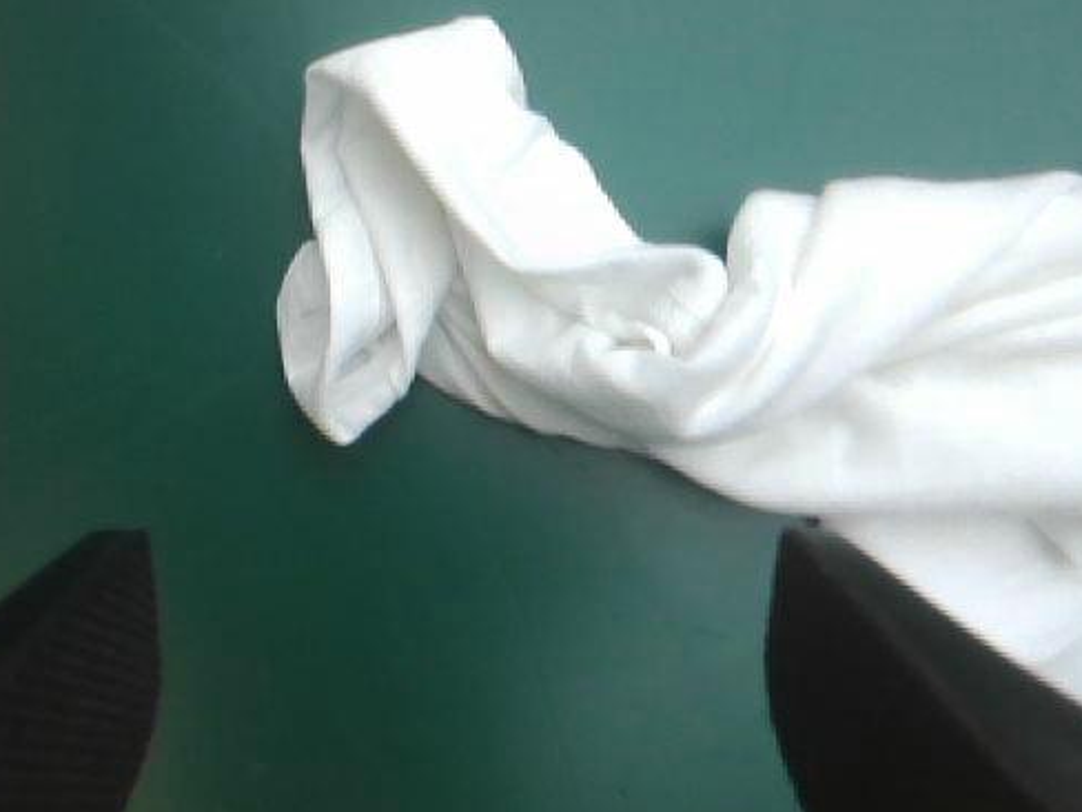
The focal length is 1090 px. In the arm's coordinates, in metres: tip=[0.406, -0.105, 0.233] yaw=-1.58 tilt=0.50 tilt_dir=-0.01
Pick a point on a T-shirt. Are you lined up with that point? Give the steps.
T-shirt: pixel (759, 353)
Going straight down, the gripper lands at: (467, 527)
Offset right in the image ≈ 0.070 m
Offset up in the image ≈ 0.041 m
Image right, in the arm's axes = (cos(yaw), sin(yaw)) = (cos(-1.58), sin(-1.58)) = (-0.009, -1.000)
Image up, in the arm's axes = (-sin(yaw), cos(yaw)) = (1.000, -0.009)
Move = offset right × image right + offset up × image up = 0.070 × (-0.009, -1.000) + 0.041 × (1.000, -0.009) = (0.040, -0.070) m
New position = tip + move = (0.406, -0.105) + (0.040, -0.070) = (0.446, -0.175) m
Distance to move = √(0.040² + (-0.070)²) = 0.081 m
Lined up (within 0.02 m)? 0.081 ≥ 0.02, so no
